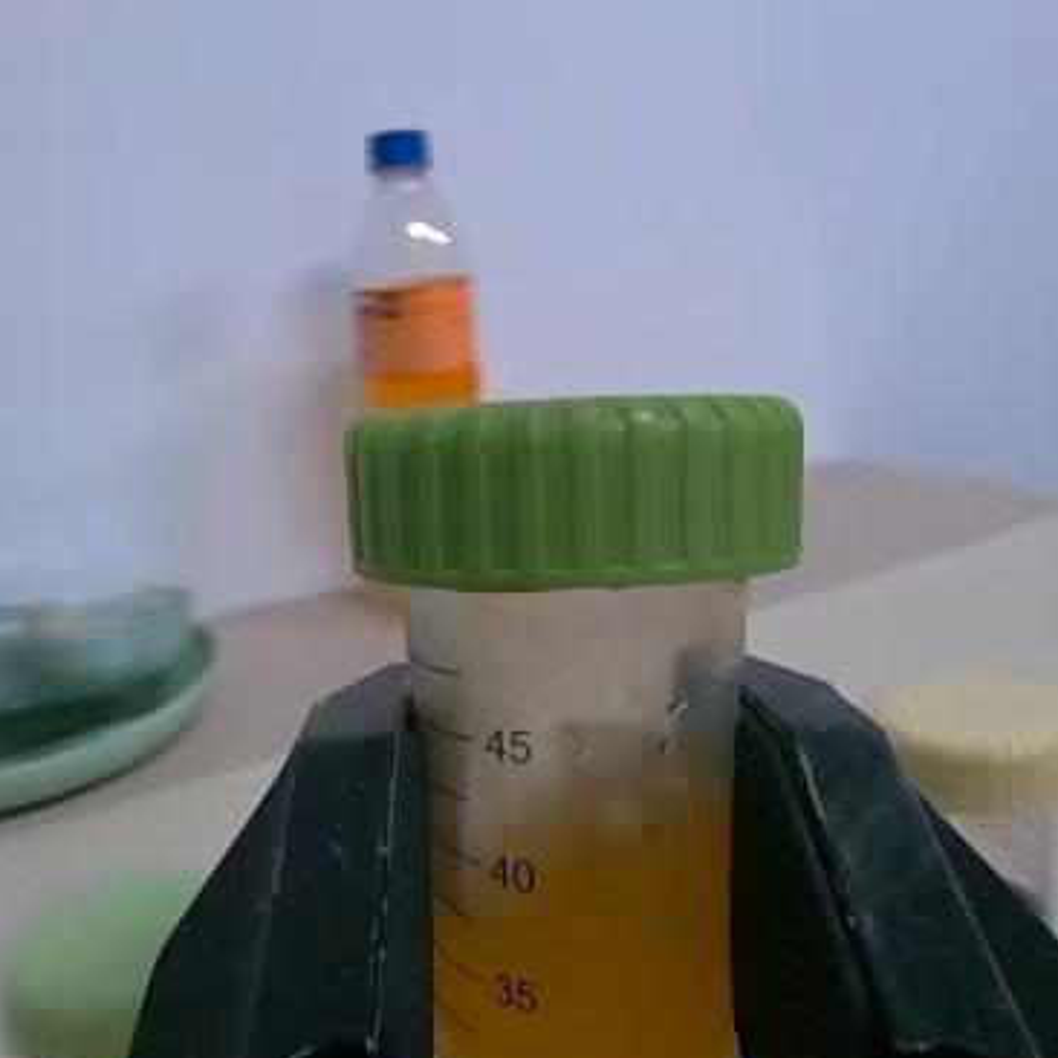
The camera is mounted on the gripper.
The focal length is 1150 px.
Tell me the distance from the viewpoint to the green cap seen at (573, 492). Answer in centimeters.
7 centimeters
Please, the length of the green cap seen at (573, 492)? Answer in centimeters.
3 centimeters
